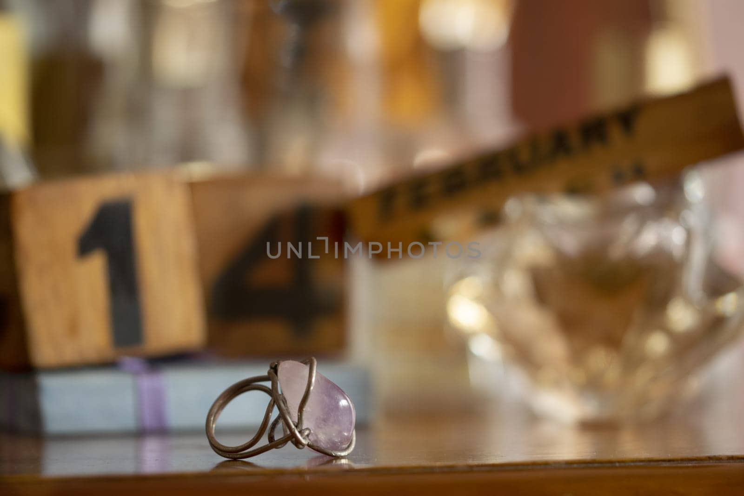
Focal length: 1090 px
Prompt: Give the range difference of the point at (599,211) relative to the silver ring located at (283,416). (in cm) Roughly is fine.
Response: ~8 centimeters

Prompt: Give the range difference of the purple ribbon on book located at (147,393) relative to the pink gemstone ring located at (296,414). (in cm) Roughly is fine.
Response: ~5 centimeters

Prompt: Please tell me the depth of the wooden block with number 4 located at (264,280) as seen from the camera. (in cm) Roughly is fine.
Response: ~31 centimeters

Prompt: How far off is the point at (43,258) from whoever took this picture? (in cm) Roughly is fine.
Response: ~27 centimeters

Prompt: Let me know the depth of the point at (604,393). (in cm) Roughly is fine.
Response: ~30 centimeters

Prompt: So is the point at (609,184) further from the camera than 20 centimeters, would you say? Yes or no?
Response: yes

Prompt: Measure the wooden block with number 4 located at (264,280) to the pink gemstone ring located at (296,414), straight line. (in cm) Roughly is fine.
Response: ~10 centimeters

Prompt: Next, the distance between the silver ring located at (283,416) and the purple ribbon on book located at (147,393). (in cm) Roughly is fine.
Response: ~7 centimeters

